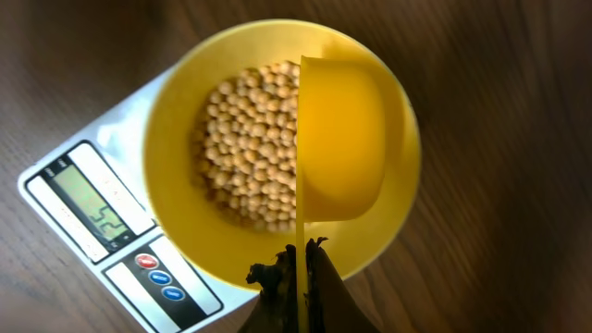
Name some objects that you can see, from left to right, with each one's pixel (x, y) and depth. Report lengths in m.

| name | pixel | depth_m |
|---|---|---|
| white digital kitchen scale | [90, 189] | 0.184 |
| yellow bowl | [226, 252] | 0.150 |

